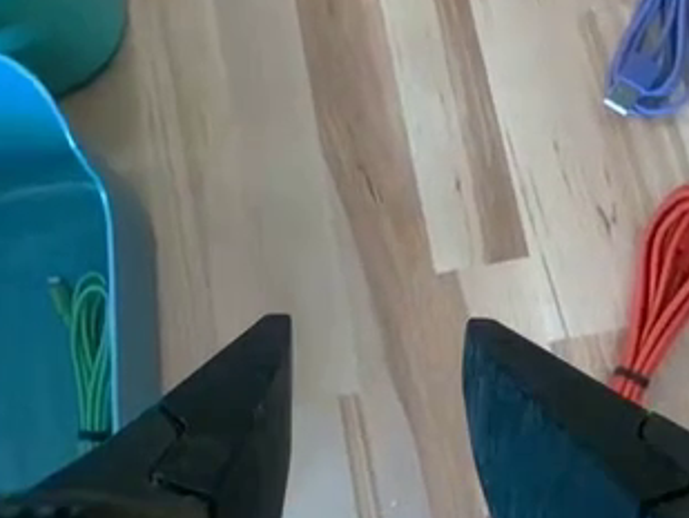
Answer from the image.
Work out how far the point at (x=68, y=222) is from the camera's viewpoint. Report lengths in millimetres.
Maybe 376 millimetres.
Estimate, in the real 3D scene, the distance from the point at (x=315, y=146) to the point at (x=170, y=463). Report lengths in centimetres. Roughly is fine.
Best guess: 31 centimetres.
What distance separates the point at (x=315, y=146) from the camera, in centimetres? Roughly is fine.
Maybe 37 centimetres.
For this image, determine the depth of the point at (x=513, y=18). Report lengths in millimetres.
Approximately 362 millimetres.
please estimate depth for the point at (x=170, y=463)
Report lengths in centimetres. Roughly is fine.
6 centimetres or so.
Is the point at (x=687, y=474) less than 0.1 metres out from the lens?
Yes
